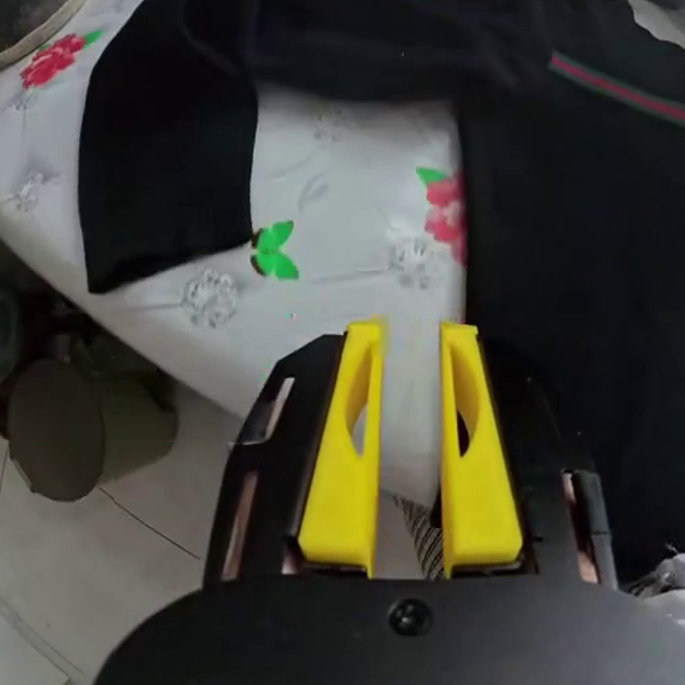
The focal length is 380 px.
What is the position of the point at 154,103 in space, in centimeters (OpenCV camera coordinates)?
(-13.6, -15.7, 21.4)

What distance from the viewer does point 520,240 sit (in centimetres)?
22.2

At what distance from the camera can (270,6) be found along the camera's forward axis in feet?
0.669

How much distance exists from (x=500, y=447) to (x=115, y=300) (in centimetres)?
25.2

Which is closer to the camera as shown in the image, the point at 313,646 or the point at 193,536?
the point at 313,646

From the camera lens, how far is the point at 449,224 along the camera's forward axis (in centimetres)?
23.5

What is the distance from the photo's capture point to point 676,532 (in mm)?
196

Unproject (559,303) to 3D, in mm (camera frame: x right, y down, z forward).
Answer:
(142, -25, 219)

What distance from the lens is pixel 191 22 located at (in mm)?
191

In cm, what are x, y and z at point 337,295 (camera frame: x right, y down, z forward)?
(-0.4, -2.8, 22.4)

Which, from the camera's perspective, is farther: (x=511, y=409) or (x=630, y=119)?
(x=630, y=119)

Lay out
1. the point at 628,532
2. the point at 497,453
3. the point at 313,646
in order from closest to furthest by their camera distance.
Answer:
the point at 313,646
the point at 497,453
the point at 628,532

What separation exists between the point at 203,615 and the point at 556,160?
0.302 metres

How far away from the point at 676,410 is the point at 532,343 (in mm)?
135

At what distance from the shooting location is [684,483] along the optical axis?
0.197 meters

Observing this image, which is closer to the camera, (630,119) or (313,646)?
(313,646)

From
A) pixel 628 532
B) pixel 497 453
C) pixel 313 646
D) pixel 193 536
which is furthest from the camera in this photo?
pixel 193 536

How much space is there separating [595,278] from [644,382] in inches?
3.32

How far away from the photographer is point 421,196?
238 millimetres

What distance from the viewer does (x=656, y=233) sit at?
22.0 cm

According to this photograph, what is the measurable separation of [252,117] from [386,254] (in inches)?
5.62

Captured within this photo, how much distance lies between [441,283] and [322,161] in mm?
117

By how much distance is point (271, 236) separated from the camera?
231mm
